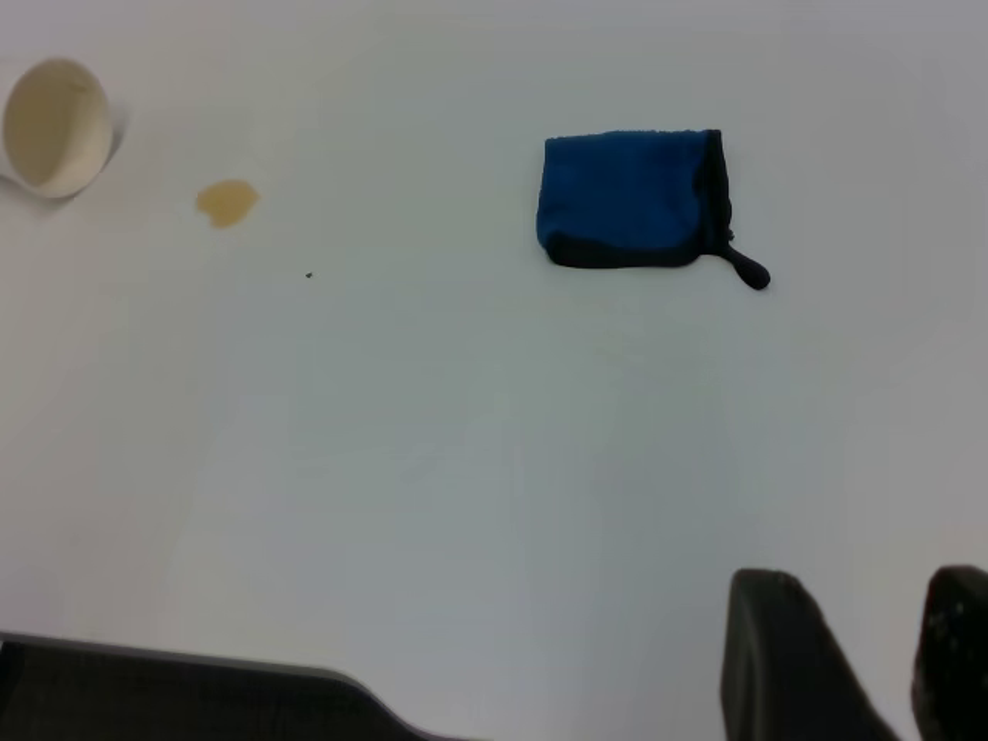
the tan blot physical width (centimetres) ... 3.7
the tan blot depth estimate (centimetres) ... 63.7
